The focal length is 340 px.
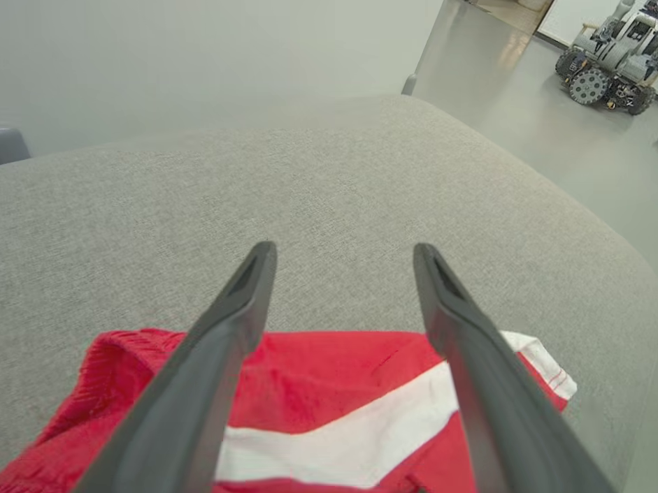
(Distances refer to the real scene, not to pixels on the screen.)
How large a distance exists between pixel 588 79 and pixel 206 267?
2846mm

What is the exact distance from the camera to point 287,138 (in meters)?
0.38

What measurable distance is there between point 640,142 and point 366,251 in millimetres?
2660

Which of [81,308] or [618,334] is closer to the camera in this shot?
[81,308]

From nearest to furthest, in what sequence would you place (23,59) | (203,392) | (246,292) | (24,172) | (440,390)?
(203,392) < (246,292) < (440,390) < (24,172) < (23,59)

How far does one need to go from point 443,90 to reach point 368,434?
2122mm

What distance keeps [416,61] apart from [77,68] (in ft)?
2.73

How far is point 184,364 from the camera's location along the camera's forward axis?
0.219 ft

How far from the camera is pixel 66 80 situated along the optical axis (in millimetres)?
481

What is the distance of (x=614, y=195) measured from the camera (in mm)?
1464

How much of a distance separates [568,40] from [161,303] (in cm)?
436.9

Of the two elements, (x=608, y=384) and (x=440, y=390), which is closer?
(x=440, y=390)

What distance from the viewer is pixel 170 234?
248 millimetres

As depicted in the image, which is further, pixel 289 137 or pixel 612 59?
pixel 612 59

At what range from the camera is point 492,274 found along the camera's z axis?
0.31m

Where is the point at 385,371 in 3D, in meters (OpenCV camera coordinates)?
(0.033, 0.073, 0.200)

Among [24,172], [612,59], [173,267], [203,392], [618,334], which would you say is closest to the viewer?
[203,392]

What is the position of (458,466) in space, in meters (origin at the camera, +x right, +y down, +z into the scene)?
(0.066, 0.112, 0.174)

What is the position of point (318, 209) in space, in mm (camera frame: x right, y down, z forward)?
(-9, -33, 304)

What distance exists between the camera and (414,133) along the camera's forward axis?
460 millimetres

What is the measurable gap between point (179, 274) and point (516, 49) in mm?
3711

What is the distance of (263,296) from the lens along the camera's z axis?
0.305 ft

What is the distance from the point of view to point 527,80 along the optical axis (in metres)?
2.39
